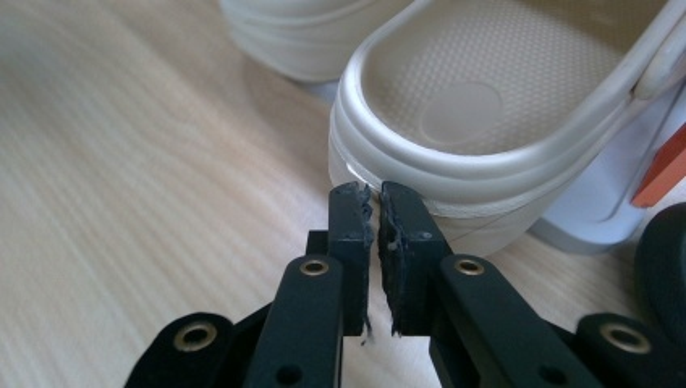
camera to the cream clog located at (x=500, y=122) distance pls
10.6 cm
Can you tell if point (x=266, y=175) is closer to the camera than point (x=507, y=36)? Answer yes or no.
No
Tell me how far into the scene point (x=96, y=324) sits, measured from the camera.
13.9 cm
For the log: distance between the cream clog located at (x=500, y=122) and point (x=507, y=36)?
4.8 cm
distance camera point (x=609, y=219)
14.4 cm
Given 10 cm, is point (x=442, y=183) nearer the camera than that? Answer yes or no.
Yes
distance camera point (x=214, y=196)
16.6 cm
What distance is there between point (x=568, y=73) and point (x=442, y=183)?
6.4 cm
